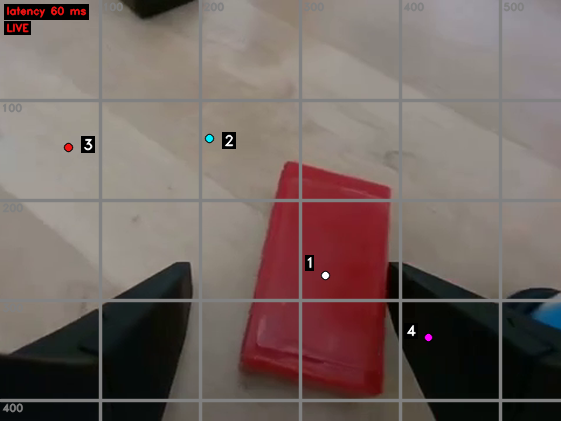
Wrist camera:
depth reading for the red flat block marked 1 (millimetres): 104
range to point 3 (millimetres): 131
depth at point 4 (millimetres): 87
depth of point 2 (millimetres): 142
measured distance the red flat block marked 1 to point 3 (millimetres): 102
